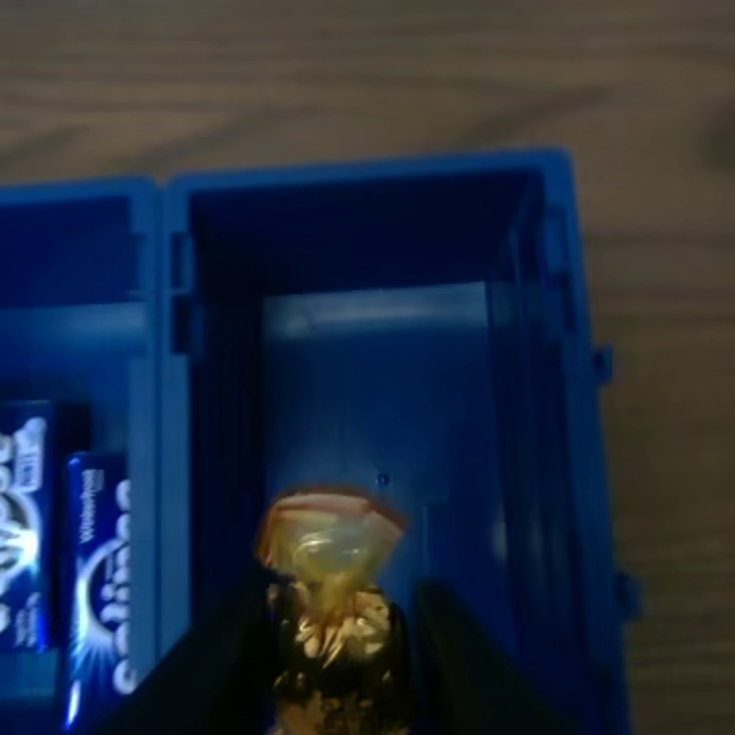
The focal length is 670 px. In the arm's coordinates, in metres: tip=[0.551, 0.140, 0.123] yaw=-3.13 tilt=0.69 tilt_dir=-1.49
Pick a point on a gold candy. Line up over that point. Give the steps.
Gold candy: pixel (333, 582)
Where the gripper would land: (349, 579)
Offset right in the picture ≈ -0.001 m
Offset up in the picture ≈ 0.001 m
Picture right, in the arm's axes = (cos(yaw), sin(yaw)) = (cos(-3.13), sin(-3.13)) = (-1.000, -0.012)
Picture up, in the arm's axes = (-sin(yaw), cos(yaw)) = (0.012, -1.000)
Move = offset right × picture right + offset up × picture up = -0.001 × (-1.000, -0.012) + 0.001 × (0.012, -1.000) = (0.001, -0.001) m
Goal = tip + move = (0.551, 0.140) + (0.001, -0.001) = (0.552, 0.139) m
Distance to move = √(0.001² + (-0.001)²) = 0.001 m
Lined up before moving (within 0.02 m)? 0.001 < 0.02, so yes
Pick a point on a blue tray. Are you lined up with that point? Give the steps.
Blue tray: pixel (172, 307)
Where the gripper would land: (349, 579)
Offset right in the picture ≈ -0.045 m
Offset up in the picture ≈ 0.056 m
Picture right, in the arm's axes = (cos(yaw), sin(yaw)) = (cos(-3.13), sin(-3.13)) = (-1.000, -0.012)
Picture up, in the arm's axes = (-sin(yaw), cos(yaw)) = (0.012, -1.000)
Move = offset right × picture right + offset up × picture up = -0.045 × (-1.000, -0.012) + 0.056 × (0.012, -1.000) = (0.046, -0.055) m
Goal = tip + move = (0.551, 0.140) + (0.046, -0.055) = (0.597, 0.085) m
Distance to move = √(0.046² + (-0.055)²) = 0.072 m
Lined up (within 0.02 m)? 0.072 ≥ 0.02, so no
